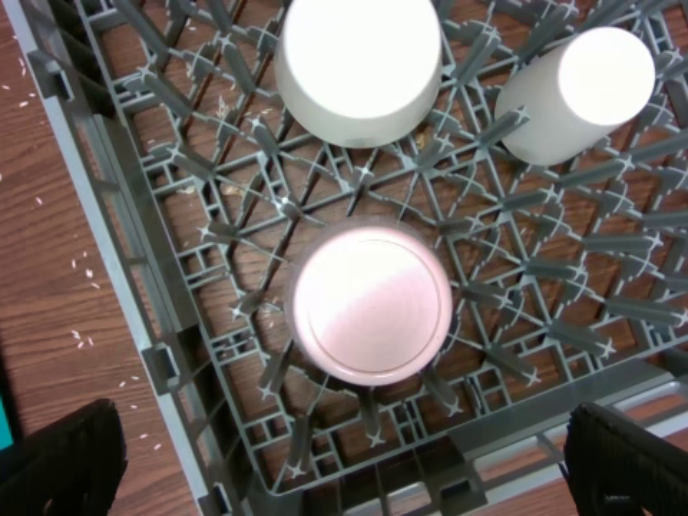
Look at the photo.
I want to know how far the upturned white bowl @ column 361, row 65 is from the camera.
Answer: 11.1 in.
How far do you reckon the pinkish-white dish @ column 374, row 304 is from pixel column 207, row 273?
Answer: Estimated: 5.9 in.
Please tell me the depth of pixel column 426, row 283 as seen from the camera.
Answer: Somewhere near 11.2 in.
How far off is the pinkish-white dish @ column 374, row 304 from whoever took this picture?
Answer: Around 11.1 in.
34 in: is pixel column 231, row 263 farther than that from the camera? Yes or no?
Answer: no
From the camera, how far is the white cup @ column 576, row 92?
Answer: Looks like 10.3 in.
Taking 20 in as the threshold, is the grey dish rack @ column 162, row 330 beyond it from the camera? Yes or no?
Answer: no
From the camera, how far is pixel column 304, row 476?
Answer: 14.5 in or so.
